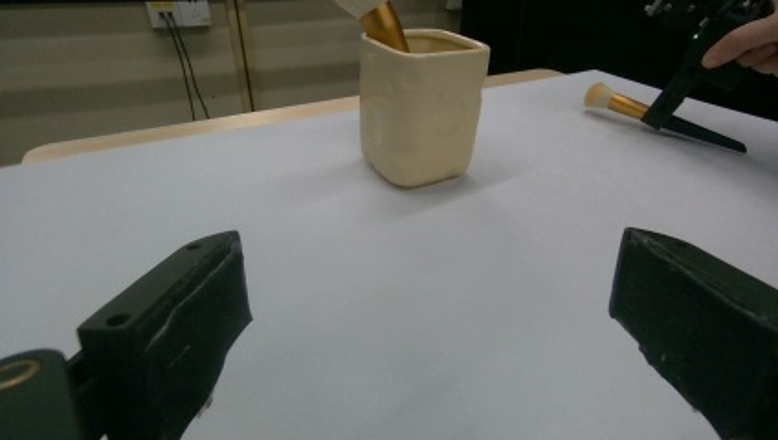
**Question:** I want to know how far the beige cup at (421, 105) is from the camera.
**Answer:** I'd estimate 286 mm.

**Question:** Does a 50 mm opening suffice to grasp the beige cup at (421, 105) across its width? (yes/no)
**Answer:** No.

